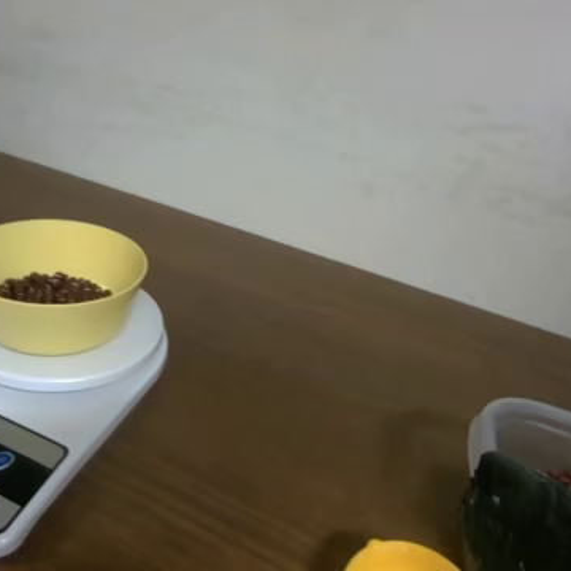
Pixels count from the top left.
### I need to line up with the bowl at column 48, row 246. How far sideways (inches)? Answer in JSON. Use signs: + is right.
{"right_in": -5.4}

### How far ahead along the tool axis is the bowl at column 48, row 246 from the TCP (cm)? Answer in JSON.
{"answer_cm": 28.9}

